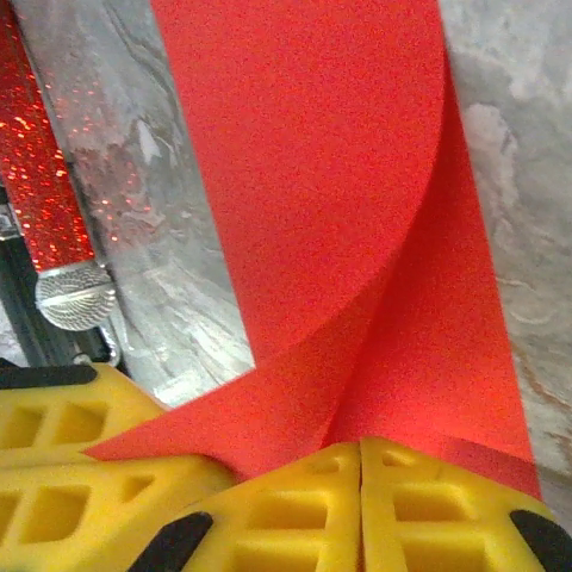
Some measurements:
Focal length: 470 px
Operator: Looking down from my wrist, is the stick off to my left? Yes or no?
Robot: yes
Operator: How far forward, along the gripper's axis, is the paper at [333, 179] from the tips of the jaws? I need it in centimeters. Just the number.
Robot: 3.5
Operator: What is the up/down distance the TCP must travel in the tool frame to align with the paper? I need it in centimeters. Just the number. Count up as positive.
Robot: 4.9
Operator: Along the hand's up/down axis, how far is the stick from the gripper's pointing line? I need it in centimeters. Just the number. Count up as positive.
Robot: 0.4
